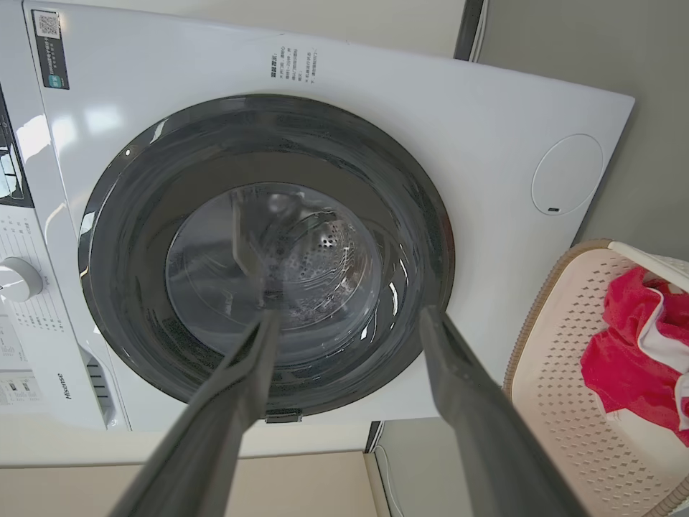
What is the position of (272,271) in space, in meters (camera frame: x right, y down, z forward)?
(-0.107, 0.020, 0.528)

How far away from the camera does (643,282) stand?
371 mm

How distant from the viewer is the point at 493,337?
58.8 cm

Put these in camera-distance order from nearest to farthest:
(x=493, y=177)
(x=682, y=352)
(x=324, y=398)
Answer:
(x=682, y=352) < (x=493, y=177) < (x=324, y=398)

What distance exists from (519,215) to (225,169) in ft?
1.245

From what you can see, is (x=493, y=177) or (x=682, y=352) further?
(x=493, y=177)

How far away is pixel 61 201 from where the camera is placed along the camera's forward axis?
0.413m

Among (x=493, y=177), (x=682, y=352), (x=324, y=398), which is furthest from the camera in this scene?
(x=324, y=398)

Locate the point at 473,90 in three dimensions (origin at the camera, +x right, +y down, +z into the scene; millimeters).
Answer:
(142, -185, 389)

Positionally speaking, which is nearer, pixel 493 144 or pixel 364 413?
pixel 493 144

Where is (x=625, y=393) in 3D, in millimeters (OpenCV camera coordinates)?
(334, 161, 413)

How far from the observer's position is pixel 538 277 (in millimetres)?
534

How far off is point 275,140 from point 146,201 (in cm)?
16.4

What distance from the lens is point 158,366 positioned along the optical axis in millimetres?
482

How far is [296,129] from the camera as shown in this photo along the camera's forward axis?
14.74 inches

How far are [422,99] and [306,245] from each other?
0.245 m

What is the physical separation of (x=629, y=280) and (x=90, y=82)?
0.609 m

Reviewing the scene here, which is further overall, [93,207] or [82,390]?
[82,390]

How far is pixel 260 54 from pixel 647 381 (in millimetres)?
547

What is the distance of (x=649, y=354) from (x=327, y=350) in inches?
16.36

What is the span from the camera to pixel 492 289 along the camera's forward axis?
533mm

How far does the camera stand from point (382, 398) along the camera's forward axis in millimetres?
639

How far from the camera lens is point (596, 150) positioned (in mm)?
442
